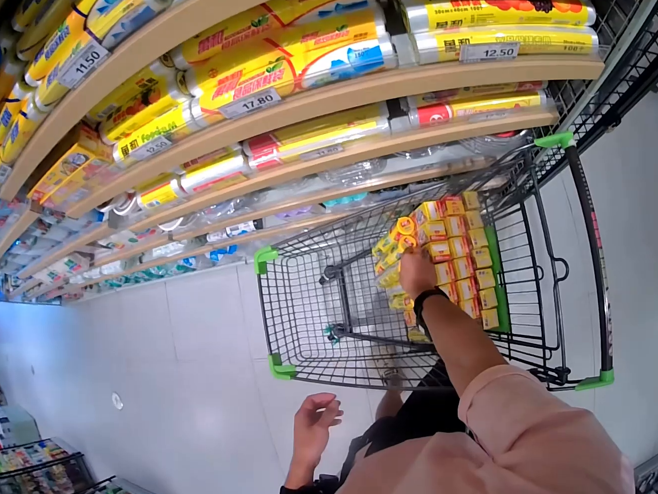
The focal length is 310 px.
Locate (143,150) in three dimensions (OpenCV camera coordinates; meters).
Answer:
(-0.334, -0.167, 0.458)

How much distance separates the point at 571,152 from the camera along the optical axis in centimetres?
45.5

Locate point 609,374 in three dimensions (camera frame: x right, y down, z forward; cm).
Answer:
(53.2, 25.7, 37.3)

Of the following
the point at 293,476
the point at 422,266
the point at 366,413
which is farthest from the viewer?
the point at 366,413

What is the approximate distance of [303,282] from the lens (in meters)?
1.064

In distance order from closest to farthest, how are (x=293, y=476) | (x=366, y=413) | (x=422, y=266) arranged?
(x=293, y=476) → (x=422, y=266) → (x=366, y=413)

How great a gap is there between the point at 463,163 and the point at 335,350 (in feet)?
2.370

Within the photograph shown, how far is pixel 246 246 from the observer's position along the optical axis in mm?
1394

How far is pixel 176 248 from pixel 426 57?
1205mm

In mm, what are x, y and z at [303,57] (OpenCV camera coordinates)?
(-41, -256, 365)

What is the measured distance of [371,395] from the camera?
1.437m

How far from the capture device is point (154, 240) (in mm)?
1055

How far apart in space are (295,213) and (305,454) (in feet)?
2.545

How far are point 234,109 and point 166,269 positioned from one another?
1393 mm

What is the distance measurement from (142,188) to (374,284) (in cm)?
77.1

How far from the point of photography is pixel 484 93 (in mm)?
496

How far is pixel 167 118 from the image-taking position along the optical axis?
1.397 feet

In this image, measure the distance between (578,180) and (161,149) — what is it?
2.563ft

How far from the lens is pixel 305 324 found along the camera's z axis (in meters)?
1.049

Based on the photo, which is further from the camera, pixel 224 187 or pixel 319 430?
pixel 224 187

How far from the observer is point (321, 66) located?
0.358m

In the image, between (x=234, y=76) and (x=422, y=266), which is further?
(x=422, y=266)
